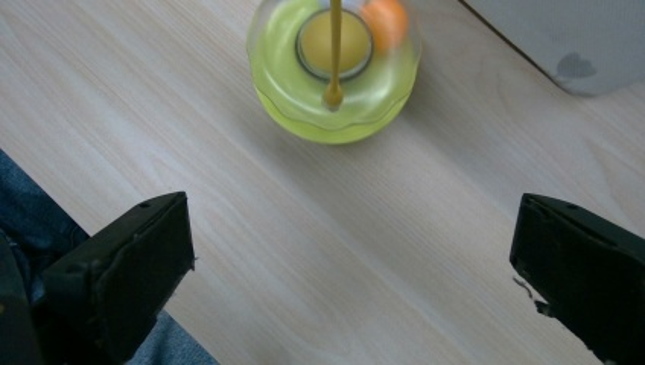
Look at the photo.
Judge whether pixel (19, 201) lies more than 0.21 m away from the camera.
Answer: yep
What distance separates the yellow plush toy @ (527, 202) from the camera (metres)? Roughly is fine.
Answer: The camera can't see the yellow plush toy from here.
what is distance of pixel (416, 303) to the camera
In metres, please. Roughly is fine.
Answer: approx. 0.20 m
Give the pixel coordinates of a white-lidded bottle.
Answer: I don't see the white-lidded bottle anywhere in the frame.
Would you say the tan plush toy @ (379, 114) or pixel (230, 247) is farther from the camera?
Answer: I don't see any tan plush toy in this image.
